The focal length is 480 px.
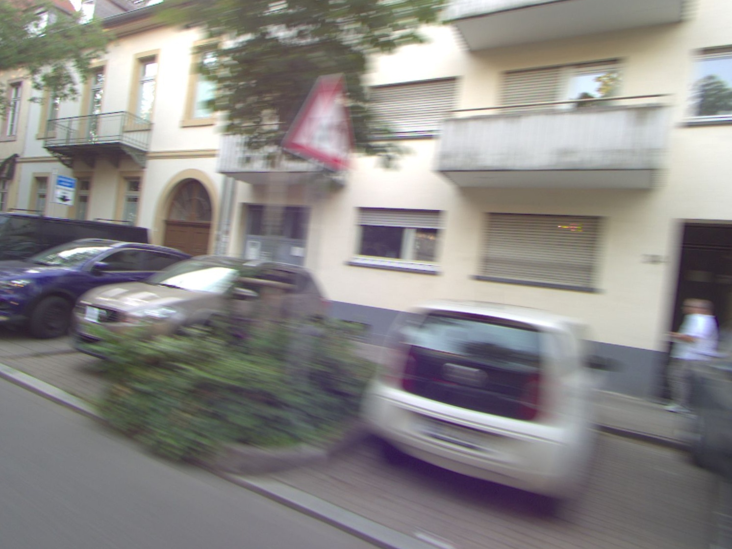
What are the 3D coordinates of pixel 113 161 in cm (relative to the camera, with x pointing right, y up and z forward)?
(-832, 360, 1573)

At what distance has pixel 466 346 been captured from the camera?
4.72 meters

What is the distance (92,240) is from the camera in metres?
9.34

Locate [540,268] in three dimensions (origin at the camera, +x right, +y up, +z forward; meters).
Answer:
(3.28, 0.10, 9.25)

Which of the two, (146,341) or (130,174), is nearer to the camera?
(146,341)

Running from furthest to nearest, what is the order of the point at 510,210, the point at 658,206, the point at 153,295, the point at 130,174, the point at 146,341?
the point at 130,174 → the point at 510,210 → the point at 658,206 → the point at 153,295 → the point at 146,341

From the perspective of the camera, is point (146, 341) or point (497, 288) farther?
point (497, 288)

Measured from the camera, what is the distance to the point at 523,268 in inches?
370

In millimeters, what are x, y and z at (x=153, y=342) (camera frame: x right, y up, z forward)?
(-2086, -647, 4660)

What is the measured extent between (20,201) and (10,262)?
13.2 m

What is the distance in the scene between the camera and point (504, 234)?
9627mm

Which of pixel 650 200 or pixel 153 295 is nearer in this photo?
pixel 153 295

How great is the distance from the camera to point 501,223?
31.7ft

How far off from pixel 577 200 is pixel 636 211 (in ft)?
3.13

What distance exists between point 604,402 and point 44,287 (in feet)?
29.1

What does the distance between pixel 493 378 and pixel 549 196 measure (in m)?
6.61

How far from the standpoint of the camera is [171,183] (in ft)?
47.1

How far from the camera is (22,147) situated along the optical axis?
18.9 metres

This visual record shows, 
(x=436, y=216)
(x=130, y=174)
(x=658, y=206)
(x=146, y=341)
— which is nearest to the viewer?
(x=146, y=341)

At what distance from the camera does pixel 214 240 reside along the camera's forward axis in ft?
43.1

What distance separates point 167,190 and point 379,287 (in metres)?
7.87

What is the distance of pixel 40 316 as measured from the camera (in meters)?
7.28

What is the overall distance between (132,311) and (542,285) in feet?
22.8
